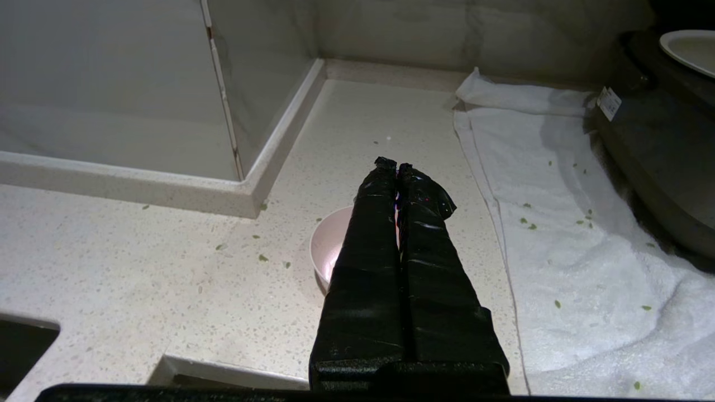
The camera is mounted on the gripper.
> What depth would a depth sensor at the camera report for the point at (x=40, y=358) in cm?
32.8
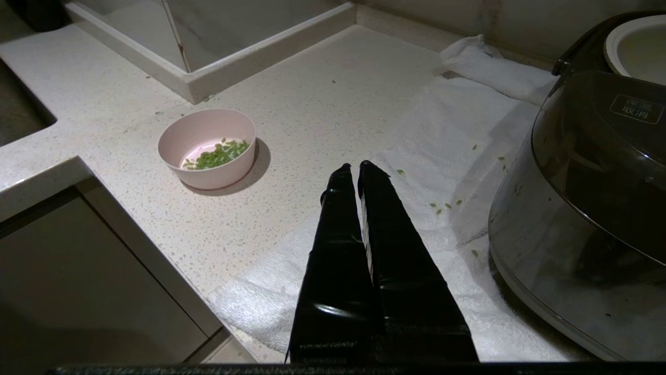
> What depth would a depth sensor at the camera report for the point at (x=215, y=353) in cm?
108.2
